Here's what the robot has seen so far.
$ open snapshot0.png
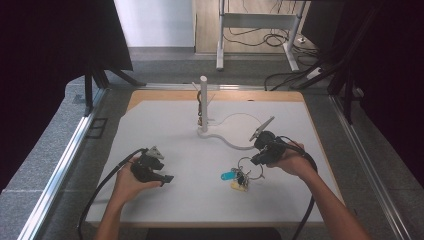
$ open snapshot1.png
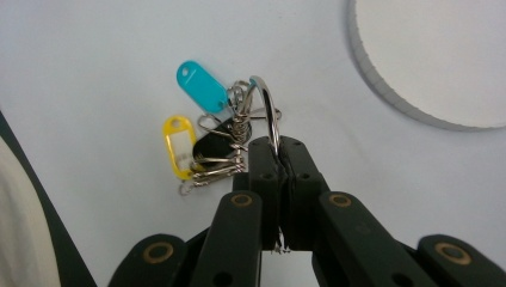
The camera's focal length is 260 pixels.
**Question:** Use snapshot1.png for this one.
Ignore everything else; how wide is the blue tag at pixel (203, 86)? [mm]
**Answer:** 21

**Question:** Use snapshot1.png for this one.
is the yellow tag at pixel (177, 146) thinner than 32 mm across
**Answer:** Yes

